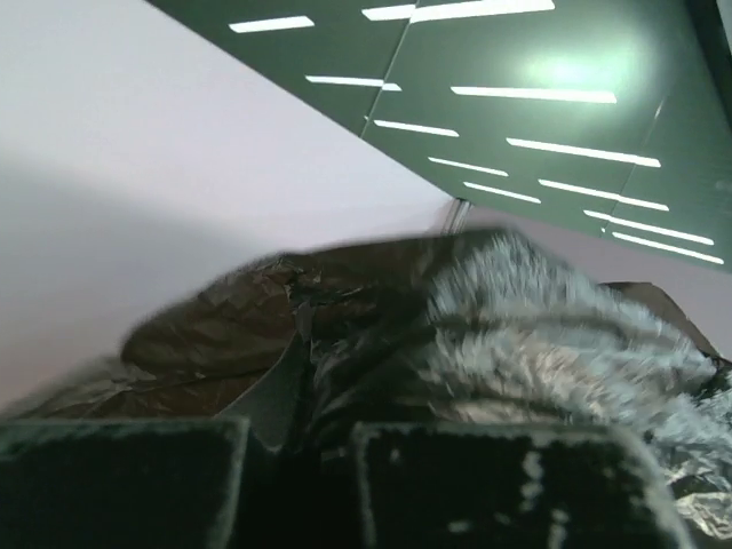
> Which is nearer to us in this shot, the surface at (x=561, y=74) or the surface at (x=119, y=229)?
surface at (x=119, y=229)
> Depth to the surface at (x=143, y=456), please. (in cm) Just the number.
3.1
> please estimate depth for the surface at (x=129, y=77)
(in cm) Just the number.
46.2
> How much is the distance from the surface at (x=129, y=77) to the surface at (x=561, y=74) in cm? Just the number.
143.5
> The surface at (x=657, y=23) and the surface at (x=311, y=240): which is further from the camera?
surface at (x=657, y=23)
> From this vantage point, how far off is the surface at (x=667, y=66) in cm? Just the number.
170.8
